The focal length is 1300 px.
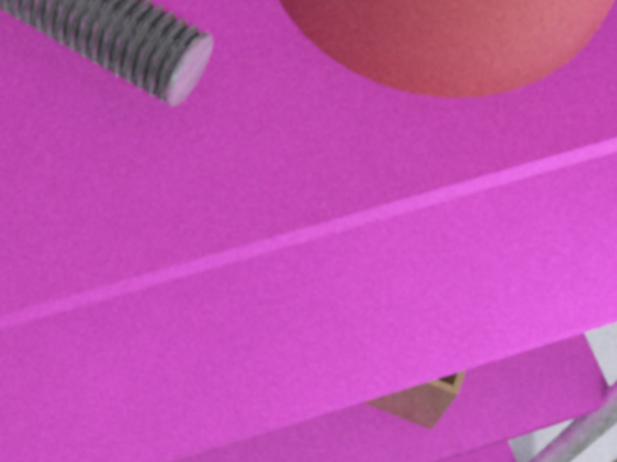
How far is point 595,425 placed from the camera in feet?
2.283

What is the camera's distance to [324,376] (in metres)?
0.480

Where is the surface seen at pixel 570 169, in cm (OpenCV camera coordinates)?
(10.4, -2.4, 52.7)

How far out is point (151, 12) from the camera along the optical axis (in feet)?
0.983

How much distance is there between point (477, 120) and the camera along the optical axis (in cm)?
32.4

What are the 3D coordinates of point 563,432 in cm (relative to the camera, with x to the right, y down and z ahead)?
(14.3, 11.3, 74.1)

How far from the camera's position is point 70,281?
0.295 metres

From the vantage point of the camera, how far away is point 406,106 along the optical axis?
0.324 m

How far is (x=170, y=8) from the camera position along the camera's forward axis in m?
0.328

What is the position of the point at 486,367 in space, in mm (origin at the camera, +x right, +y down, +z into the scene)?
(91, 71, 679)

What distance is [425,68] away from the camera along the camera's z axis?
1.031 ft

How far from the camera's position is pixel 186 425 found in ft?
1.532
